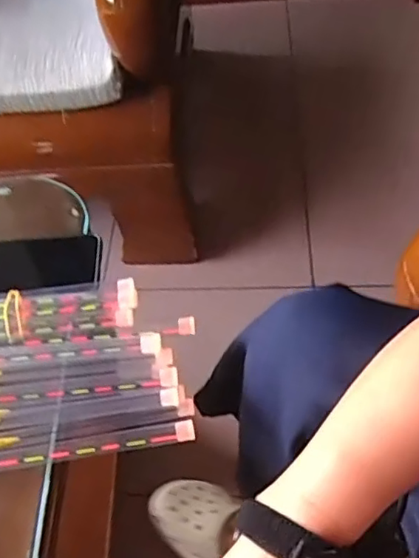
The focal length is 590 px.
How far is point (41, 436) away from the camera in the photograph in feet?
1.465

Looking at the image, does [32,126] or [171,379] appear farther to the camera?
[32,126]

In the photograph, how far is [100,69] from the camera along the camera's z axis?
960 mm

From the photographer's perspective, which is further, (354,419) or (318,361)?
(318,361)

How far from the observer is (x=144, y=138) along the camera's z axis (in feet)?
3.466

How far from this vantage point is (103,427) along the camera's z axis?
17.93 inches

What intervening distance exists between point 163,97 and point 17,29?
11.54 inches

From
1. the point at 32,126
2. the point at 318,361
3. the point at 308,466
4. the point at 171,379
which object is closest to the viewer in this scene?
the point at 308,466

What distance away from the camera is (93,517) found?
717 millimetres

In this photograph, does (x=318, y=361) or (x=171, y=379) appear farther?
(x=171, y=379)

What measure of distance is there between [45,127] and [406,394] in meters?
0.867

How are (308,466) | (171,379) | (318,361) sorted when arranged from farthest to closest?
(171,379) > (318,361) > (308,466)

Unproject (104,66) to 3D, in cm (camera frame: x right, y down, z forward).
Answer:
(-16.8, -33.5, 95.9)

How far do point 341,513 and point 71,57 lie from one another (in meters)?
0.889

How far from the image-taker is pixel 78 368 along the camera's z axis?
47.8 centimetres

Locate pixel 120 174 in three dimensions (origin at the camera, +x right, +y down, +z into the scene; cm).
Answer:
(-15.5, -17.8, 103.4)

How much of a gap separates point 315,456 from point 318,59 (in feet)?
4.341

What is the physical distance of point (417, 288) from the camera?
1.673 ft

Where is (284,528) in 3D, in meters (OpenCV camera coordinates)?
(0.038, 0.128, 0.298)

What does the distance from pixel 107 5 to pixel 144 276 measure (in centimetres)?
48.4

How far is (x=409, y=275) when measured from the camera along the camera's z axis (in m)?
0.521

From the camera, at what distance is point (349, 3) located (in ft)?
5.908

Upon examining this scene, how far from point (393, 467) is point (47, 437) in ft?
0.862
